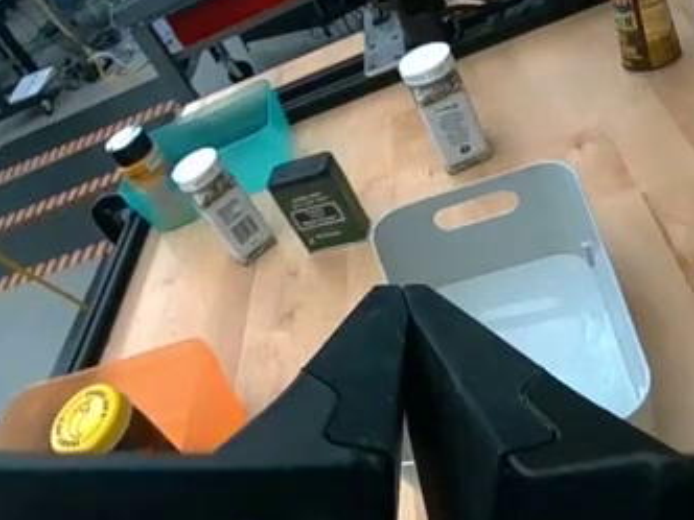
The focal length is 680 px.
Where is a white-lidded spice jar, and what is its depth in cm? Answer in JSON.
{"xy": [429, 74], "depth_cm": 54.4}
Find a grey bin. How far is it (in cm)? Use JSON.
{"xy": [519, 266], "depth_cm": 48.6}
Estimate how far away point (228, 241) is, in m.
0.620
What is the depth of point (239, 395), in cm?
51.7
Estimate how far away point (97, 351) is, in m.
0.636
